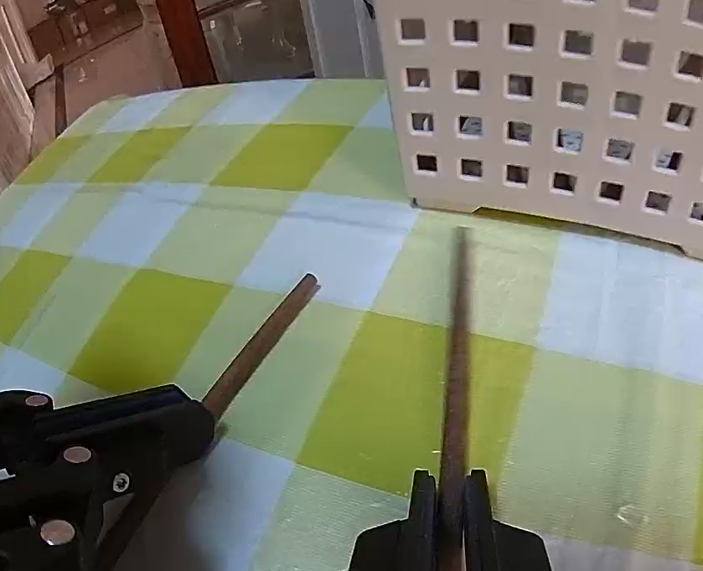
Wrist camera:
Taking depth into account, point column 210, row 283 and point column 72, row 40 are 5620 mm apart.
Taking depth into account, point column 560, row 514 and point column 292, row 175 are 186 mm apart.
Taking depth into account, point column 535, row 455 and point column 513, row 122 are 106 mm apart.
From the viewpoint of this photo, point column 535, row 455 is 126 mm away.
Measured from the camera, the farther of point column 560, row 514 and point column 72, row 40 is point column 72, row 40.
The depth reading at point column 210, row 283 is 200 mm.
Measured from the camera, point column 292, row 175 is 240 mm away.
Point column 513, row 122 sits 160 mm from the camera.
